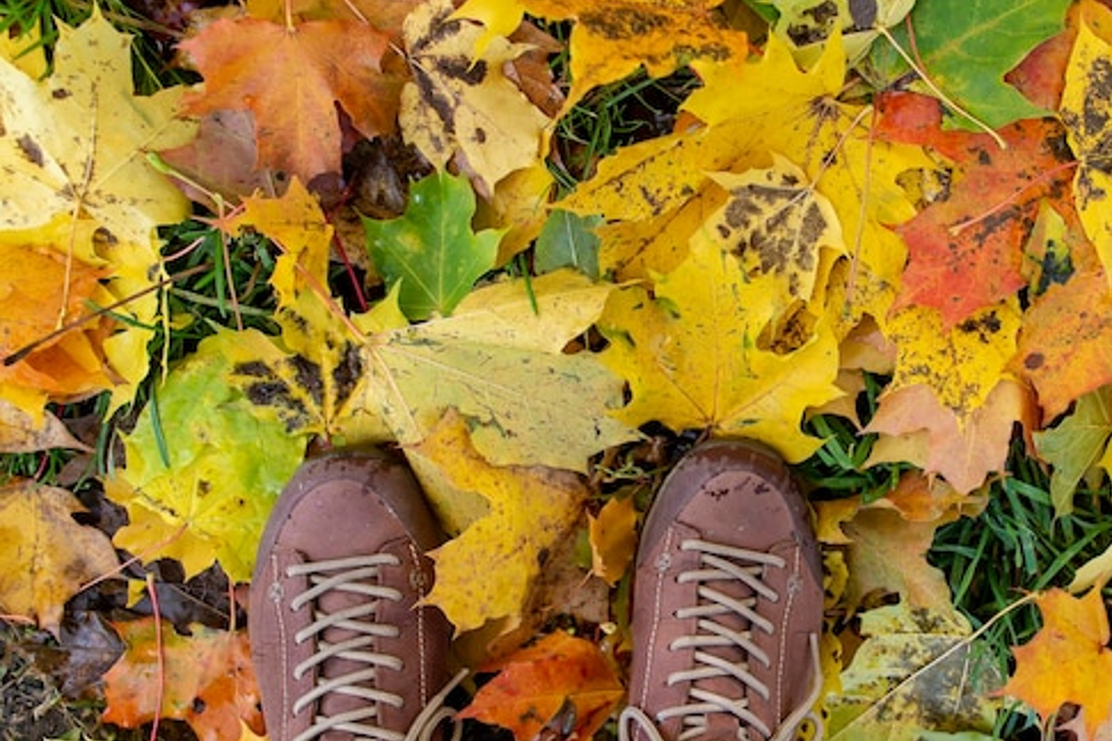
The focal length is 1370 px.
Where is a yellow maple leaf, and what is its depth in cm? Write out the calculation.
Location: (756, 138)
Edge pixels: (605, 161), (907, 197)
Span in the image = √((907 − 605)² + (197 − 161)²) = 304 px
Physical span ≈ 15.2 cm
Distance = focal length × physical span ÷ span in the image = 1370 × 15.2 ÷ 304 = 68.5 cm
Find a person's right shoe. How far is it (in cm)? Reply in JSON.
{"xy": [724, 611], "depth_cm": 77.9}
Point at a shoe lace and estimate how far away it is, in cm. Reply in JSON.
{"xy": [362, 671], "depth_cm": 77.4}
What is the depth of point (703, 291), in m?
0.686
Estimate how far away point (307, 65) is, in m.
0.695
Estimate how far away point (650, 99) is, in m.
0.758
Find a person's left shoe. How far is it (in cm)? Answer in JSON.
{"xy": [355, 634], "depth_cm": 77.8}
